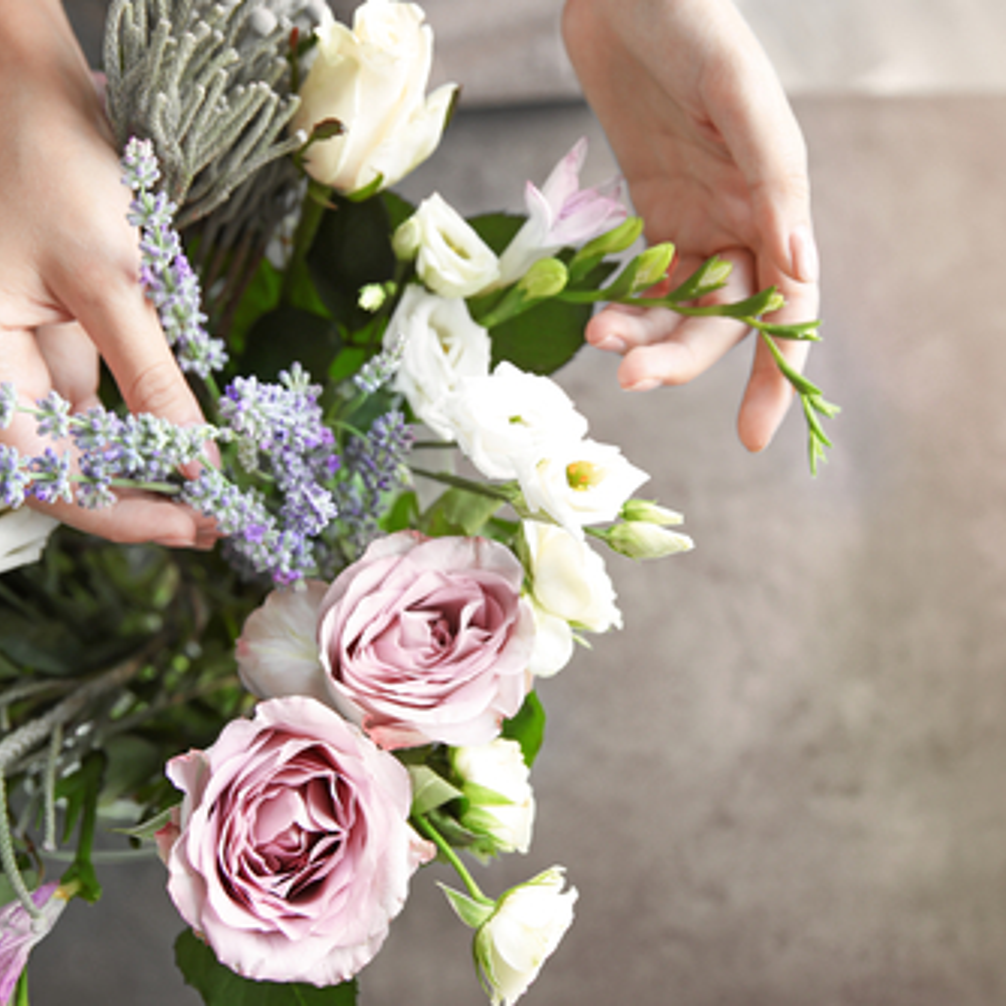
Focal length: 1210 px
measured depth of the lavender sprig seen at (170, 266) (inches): 11.9
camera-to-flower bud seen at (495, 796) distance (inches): 12.3
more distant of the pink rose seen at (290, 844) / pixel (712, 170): pixel (712, 170)
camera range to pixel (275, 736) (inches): 11.7
